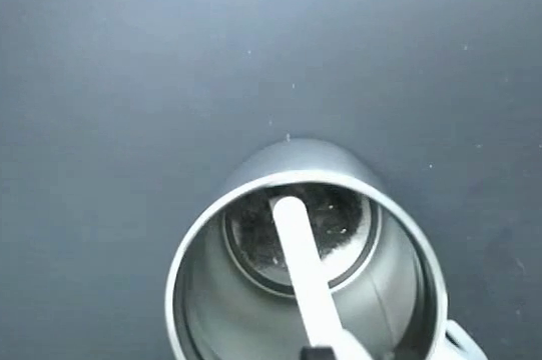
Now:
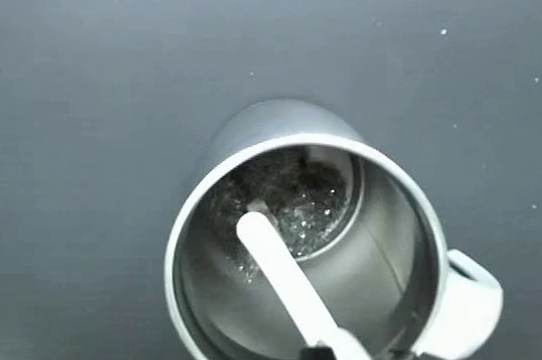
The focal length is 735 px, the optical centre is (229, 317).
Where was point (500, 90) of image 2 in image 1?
[503, 1]
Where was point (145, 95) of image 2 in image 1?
[153, 100]
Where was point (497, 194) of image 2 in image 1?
[528, 107]
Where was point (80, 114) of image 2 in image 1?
[97, 135]
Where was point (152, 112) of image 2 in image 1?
[164, 115]
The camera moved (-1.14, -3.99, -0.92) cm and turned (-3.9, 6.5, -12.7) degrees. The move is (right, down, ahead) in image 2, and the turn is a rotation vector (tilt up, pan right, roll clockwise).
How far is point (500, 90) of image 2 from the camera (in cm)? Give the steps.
Same point in image 1: (503, 1)
Lens distortion: small
Corrected for the turn = (503, 1) rotated by (3.9, -6.5, 12.7) degrees = (485, 14)
Parallax in y = 14 - 90 = -76 px
Pixels from centre = 14 - 317 = -303 px
Depth = (focal length * move down - pixels from centre * move ahead) / parallax = (735 * (-3.99) - (-303) * (-0.92)) / (-76) = (-2932.65 - 278.76) / (-76) = -3211.41 / (-76) = 42.3 cm
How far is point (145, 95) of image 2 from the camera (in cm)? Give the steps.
Same point in image 1: (153, 100)
Lens distortion: small
Corrected for the turn = (153, 100) rotated by (3.9, -6.5, 12.7) degrees = (123, 20)
Parallax in y = 20 - 95 = -75 px
Pixels from centre = 20 - 317 = -297 px
Depth = (focal length * move down - pixels from centre * move ahead) / parallax = (735 * (-3.99) - (-297) * (-0.92)) / (-75) = (-2932.65 - 273.24) / (-75) = -3205.89 / (-75) = 42.7 cm
